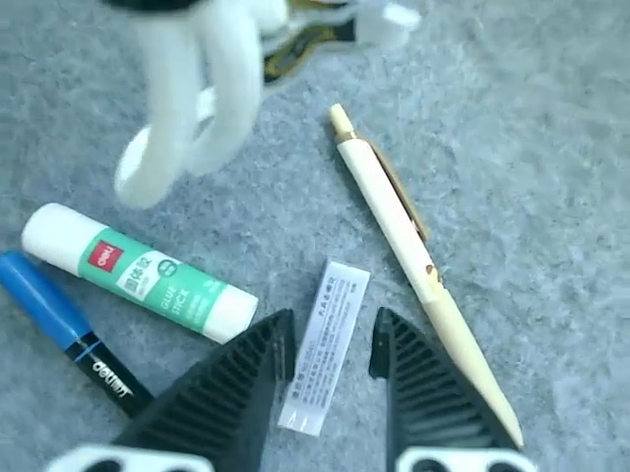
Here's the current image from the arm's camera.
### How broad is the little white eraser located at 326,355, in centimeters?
I'd put it at 1.6 centimeters.

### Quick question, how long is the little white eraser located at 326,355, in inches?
My estimate is 2.3 inches.

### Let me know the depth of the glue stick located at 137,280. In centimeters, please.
15.0 centimeters from the camera.

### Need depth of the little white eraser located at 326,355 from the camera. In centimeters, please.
Around 15.4 centimeters.

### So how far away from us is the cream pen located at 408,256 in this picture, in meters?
I'd say 0.158 meters.

